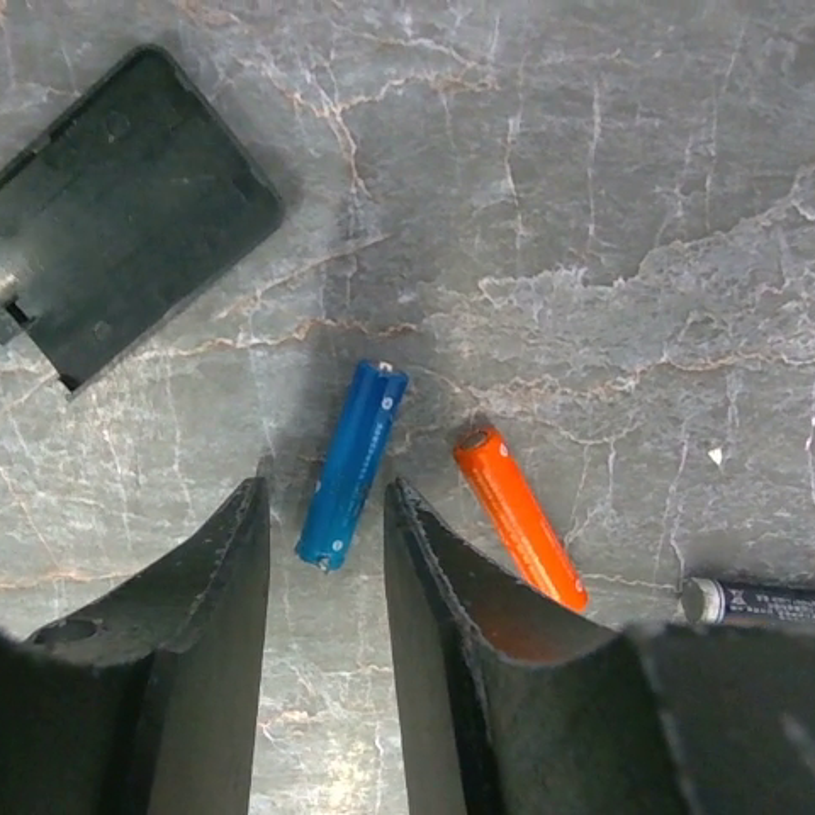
What's the grasp width for the small black cover at (129, 204) (inches)?
about 1.5 inches

Give me a length estimate for the small black cover at (129, 204). I need it in inches.
about 2.2 inches

In this picture, how far from the camera is the small black cover at (129, 204) (inches)?
about 5.3 inches

